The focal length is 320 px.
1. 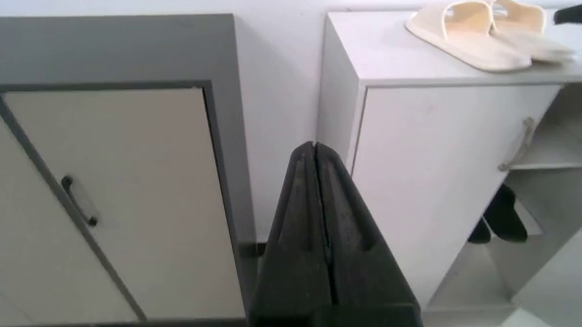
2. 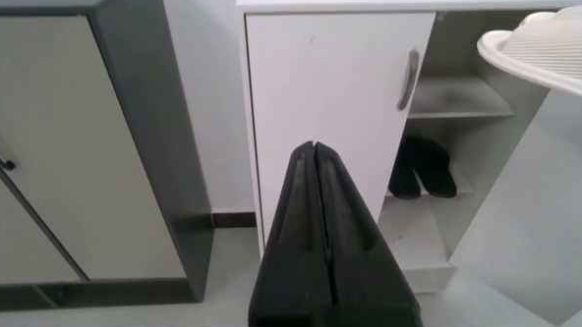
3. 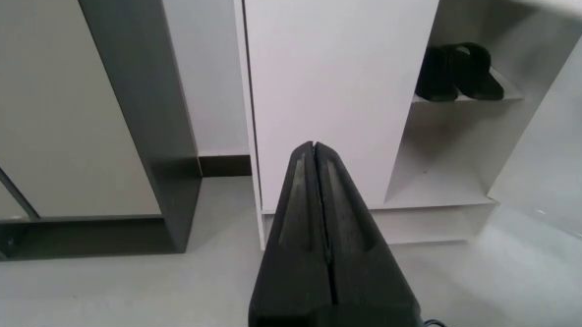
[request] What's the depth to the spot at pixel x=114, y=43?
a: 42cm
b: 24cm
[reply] a
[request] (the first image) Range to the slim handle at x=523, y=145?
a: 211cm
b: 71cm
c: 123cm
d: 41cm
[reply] d
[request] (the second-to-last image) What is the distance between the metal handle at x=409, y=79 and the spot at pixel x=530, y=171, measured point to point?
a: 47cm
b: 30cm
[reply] b
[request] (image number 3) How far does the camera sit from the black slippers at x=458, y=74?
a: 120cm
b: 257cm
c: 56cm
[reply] c
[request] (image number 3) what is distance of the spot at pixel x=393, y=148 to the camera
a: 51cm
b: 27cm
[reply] a
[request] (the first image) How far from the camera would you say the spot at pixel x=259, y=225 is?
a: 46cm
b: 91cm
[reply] b
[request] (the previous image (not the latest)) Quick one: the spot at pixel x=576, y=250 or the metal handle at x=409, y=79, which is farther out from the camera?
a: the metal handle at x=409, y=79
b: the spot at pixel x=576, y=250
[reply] b
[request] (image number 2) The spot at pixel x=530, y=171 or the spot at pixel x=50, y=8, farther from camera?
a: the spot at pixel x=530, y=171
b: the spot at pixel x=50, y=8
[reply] a
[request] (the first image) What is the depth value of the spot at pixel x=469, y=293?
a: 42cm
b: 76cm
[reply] b
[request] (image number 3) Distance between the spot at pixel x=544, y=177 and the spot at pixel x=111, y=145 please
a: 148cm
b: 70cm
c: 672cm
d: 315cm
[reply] b
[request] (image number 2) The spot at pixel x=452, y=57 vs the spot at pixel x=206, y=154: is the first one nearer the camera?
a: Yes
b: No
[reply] a
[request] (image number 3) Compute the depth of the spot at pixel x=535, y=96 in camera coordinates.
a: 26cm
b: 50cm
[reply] b
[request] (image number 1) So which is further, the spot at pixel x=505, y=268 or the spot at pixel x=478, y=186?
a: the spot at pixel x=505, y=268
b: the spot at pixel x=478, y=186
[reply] a
